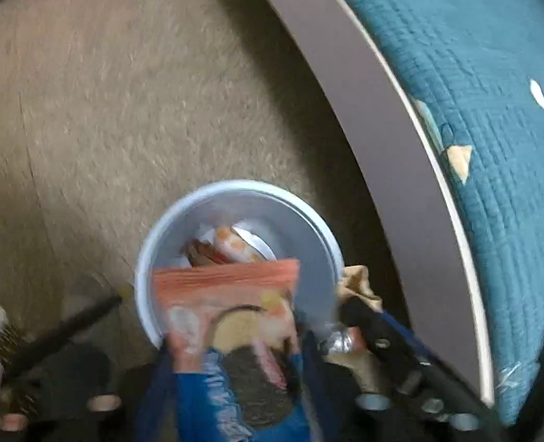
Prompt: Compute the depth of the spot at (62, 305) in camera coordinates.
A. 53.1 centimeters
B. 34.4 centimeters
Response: A.

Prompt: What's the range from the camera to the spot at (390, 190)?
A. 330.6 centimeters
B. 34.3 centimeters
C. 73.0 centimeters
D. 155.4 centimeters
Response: B.

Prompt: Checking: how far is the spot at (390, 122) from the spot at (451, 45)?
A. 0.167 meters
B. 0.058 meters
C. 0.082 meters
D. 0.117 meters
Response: D.

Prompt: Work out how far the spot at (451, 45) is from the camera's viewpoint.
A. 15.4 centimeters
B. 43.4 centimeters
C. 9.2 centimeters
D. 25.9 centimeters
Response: D.

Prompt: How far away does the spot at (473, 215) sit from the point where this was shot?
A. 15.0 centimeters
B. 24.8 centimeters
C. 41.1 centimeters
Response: B.

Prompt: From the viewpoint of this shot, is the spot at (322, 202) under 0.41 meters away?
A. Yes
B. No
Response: B.

